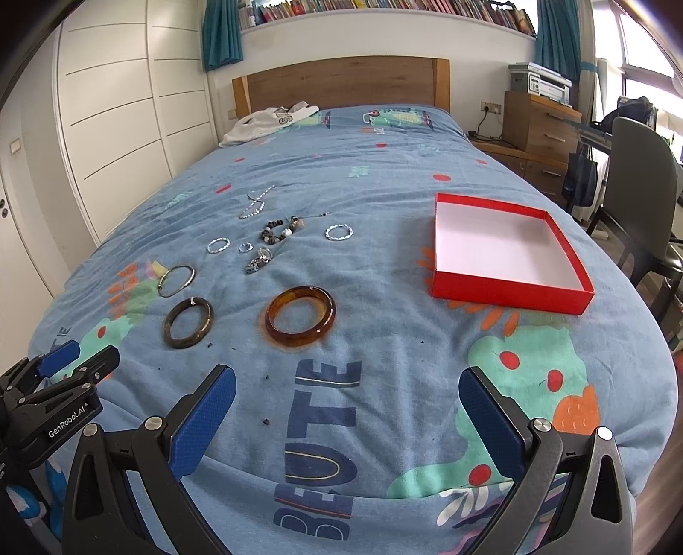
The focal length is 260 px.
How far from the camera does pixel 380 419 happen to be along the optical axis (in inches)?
7.53

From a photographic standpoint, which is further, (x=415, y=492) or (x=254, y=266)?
(x=254, y=266)

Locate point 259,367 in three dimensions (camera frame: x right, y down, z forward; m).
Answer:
(-0.083, 0.072, 0.232)

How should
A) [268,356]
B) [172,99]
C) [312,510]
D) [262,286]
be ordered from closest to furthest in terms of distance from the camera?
[312,510] < [268,356] < [262,286] < [172,99]

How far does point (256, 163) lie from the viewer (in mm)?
750

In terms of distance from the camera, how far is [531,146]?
1.208m

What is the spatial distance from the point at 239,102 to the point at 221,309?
2.005 m

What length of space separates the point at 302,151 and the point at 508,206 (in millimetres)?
728

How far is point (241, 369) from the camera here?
0.754ft

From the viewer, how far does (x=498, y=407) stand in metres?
0.072

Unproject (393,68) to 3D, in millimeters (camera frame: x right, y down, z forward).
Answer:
(313, -1502, 1289)

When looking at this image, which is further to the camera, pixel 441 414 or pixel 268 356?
pixel 268 356

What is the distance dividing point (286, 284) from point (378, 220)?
0.184m

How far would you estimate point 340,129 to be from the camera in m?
1.153

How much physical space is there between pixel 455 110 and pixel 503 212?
1682 mm

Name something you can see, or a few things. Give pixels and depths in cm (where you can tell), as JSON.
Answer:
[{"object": "thin metal bangle", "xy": [176, 280]}, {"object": "amber bangle", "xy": [299, 316]}, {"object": "dark brown bangle", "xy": [188, 322]}, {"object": "beaded bracelet", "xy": [280, 228]}, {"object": "empty red box", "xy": [507, 252], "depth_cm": 32.4}, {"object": "grey chair", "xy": [643, 188]}]

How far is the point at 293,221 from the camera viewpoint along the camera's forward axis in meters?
0.413

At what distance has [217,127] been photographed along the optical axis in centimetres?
169.0
